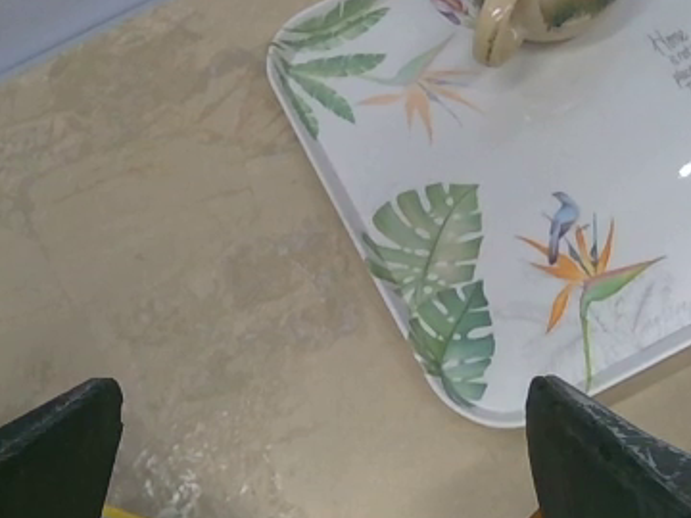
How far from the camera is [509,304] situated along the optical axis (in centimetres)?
41.3

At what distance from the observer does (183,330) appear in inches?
17.47

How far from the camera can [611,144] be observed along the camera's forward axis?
17.29 inches

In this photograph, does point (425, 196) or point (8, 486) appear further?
point (425, 196)

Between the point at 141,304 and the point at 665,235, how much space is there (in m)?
0.308

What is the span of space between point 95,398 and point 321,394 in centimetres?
28.8

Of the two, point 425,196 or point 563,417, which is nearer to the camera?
point 563,417

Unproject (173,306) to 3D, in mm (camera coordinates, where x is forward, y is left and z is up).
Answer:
(451, 103, -28)

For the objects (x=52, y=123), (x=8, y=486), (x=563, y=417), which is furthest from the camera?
(x=52, y=123)

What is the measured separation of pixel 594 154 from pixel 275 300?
0.207 meters

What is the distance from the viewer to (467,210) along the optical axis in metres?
0.439

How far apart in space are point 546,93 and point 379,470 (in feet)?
0.817

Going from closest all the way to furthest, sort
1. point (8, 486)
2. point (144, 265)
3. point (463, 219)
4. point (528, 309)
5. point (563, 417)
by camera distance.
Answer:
point (8, 486), point (563, 417), point (528, 309), point (463, 219), point (144, 265)

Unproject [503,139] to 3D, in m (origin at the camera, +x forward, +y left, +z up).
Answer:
(0.453, -0.096, 0.073)

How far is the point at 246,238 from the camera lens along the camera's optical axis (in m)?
0.461

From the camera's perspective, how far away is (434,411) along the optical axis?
0.401 metres

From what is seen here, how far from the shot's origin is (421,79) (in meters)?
0.481

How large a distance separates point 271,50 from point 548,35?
0.178 meters

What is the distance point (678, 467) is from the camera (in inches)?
3.71

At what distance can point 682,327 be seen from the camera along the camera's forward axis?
39.3cm

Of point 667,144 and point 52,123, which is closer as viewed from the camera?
point 667,144

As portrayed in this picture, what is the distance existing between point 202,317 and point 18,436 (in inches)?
13.33

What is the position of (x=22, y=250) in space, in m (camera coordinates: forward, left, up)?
(0.484, 0.208, 0.005)
